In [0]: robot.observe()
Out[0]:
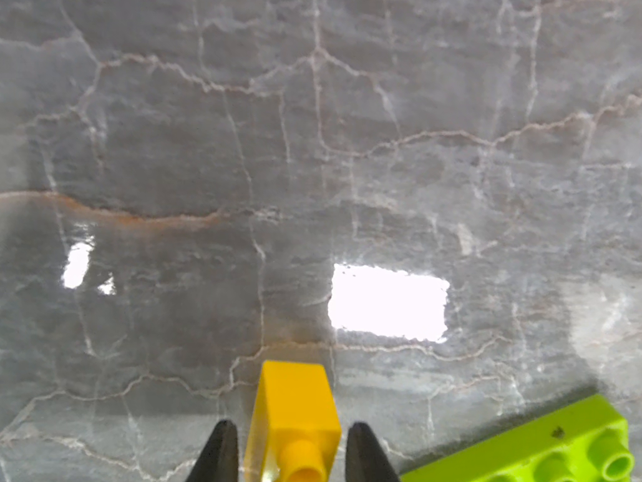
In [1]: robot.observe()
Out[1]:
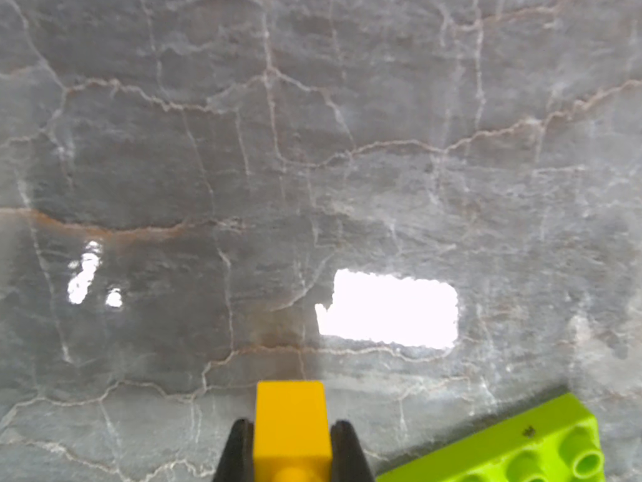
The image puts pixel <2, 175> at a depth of seventy-nine millimetres.
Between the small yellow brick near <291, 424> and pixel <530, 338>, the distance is seventy-six millimetres.
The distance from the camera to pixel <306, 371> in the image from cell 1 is one hundred eleven millimetres.
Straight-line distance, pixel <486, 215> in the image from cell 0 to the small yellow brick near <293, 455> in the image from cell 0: sixty-five millimetres.
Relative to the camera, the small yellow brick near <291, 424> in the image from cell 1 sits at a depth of eighty-one millimetres.
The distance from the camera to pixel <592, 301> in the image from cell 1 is one hundred twenty-two millimetres.
